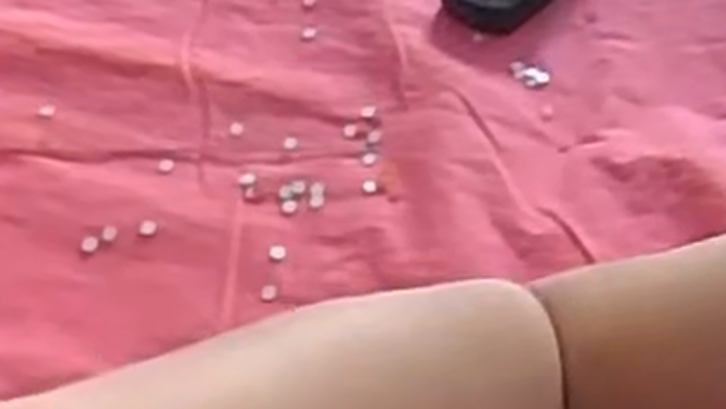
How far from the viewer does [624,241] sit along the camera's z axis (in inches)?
17.56

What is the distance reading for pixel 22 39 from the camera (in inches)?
21.16

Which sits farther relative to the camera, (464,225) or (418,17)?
(418,17)

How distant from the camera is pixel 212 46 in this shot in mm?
534

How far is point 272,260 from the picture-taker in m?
0.46

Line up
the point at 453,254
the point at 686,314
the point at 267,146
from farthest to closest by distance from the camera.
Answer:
the point at 267,146 → the point at 453,254 → the point at 686,314

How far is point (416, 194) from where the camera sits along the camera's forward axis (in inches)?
18.53

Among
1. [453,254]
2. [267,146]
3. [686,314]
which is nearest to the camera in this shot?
[686,314]

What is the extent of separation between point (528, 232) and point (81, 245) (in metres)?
0.15

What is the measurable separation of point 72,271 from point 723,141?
0.23 metres

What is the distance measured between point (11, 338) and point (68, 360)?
0.067 feet

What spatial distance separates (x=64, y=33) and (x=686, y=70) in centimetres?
23.8

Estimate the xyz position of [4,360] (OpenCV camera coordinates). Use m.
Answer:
(-0.111, 0.048, 0.444)

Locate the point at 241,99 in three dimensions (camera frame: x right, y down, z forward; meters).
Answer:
(-0.045, -0.039, 0.511)

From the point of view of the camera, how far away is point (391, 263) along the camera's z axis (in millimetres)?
450

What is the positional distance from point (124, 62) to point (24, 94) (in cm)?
3.8

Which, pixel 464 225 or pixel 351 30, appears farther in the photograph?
pixel 351 30

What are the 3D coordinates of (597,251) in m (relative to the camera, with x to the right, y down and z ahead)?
(0.076, 0.015, 0.446)

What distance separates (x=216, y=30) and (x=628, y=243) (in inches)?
7.44

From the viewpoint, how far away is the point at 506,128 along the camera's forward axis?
485 mm

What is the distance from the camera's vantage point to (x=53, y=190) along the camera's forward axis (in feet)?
1.60

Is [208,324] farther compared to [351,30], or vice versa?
[351,30]

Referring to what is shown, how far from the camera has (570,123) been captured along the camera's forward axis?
49.0cm
